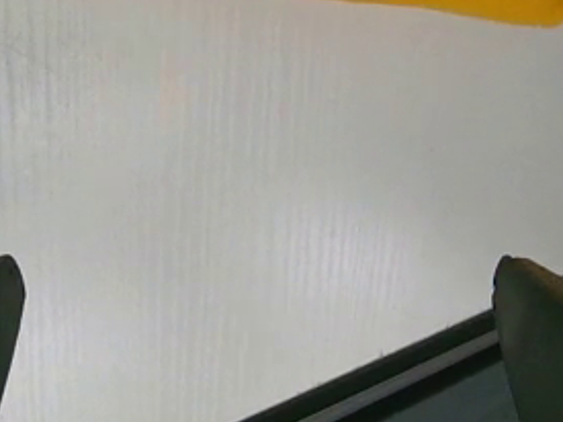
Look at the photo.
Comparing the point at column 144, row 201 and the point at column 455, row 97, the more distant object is the point at column 455, row 97.
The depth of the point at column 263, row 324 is 12.4 in.
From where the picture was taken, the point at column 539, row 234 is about 16.3 in away.
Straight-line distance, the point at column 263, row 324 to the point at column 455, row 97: 4.7 in.
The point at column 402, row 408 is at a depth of 16.1 in.
